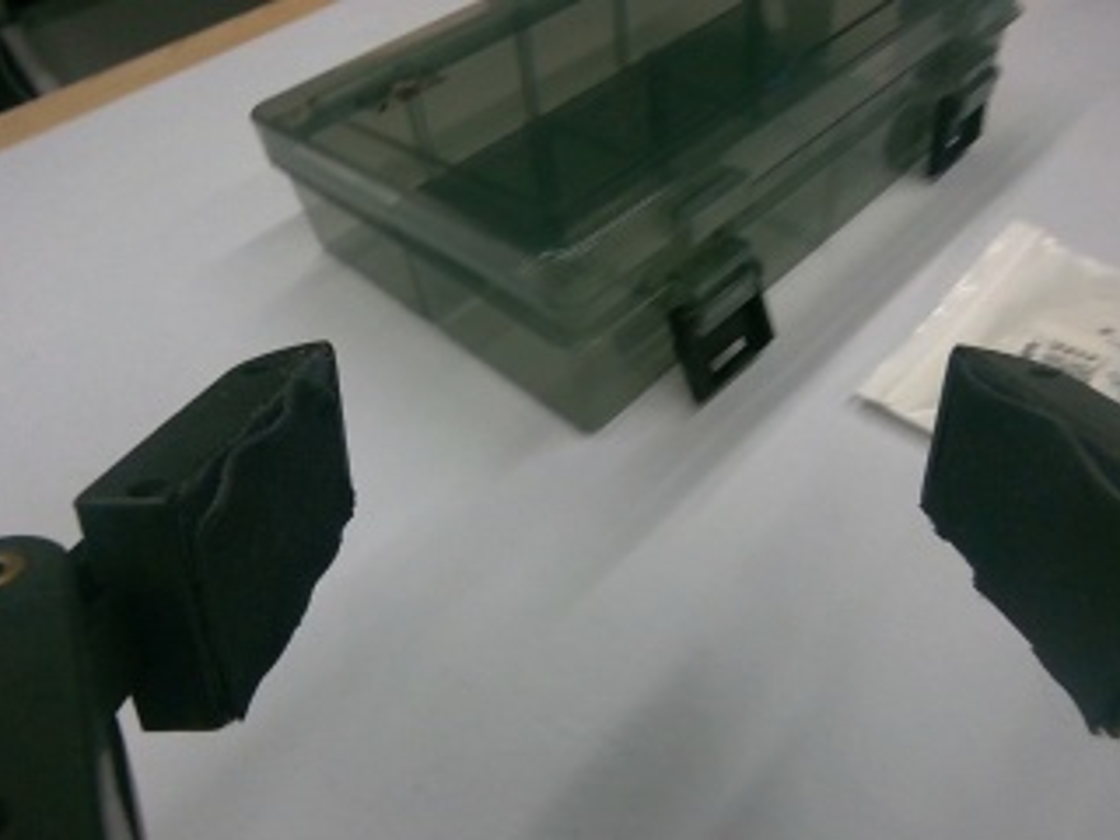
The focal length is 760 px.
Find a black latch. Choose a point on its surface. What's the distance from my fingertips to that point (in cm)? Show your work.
Where the fingertips would meet: at (655, 433), depth ≈ 11.2 cm
Black latch: at (719, 316), depth ≈ 17.6 cm
Ahead = object depth − fingertip depth = 17.6 − 11.2 = 6.4 cm
Right of the fingertips ≈ 2.1 cm
Down from the fingertips ≈ -2.6 cm
Total distance = √(ahead² + right² + down²) = √(6.4² + 2.1² + (-2.6)²) = 7.2 cm
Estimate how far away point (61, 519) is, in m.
0.183
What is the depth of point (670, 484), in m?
0.172
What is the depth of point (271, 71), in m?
0.345
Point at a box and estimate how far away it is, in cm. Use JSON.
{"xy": [575, 166], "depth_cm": 24.6}
